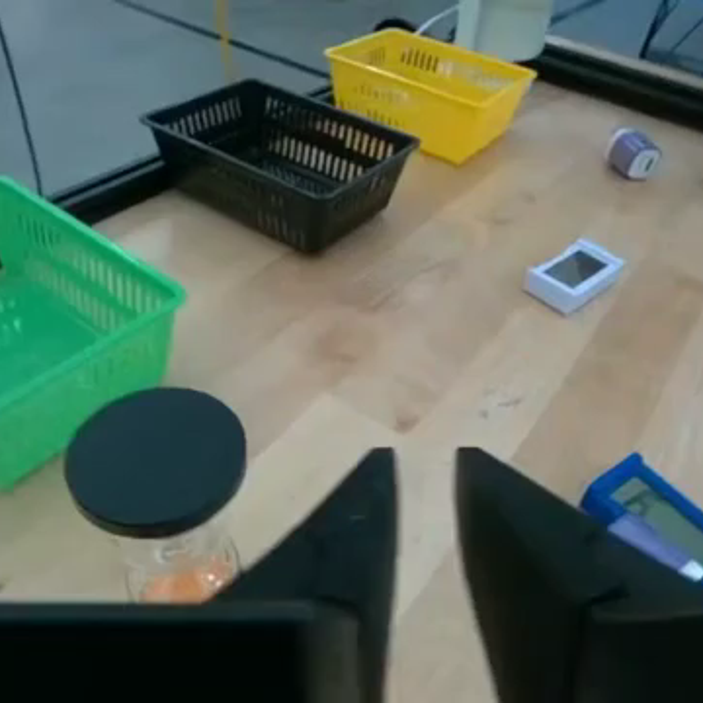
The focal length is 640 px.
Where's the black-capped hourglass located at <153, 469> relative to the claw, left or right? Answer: Pretty sure it's left.
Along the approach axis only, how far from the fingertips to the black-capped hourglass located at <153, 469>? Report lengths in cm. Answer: Roughly 4.5 cm.
